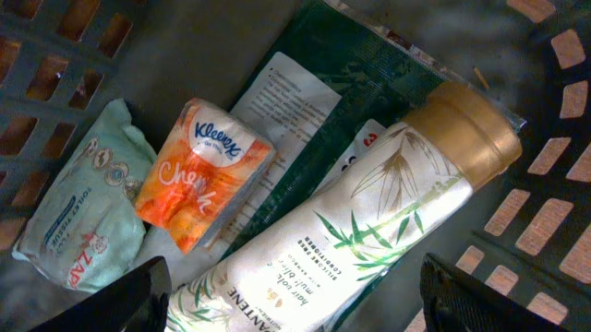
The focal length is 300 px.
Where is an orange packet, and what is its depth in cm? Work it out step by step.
Position in the image: (214, 155)
Opposite edges: (164, 228), (237, 120)
Size in pixels = √((237 - 164)² + (228 - 120)²) = 130 px
Physical size ≈ 7.2 cm
Distance = focal length · physical size / size in pixels = 300 · 7.2 / 130 = 16.6 cm
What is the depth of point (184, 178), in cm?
15.9
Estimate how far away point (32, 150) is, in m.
0.163
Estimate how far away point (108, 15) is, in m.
0.156
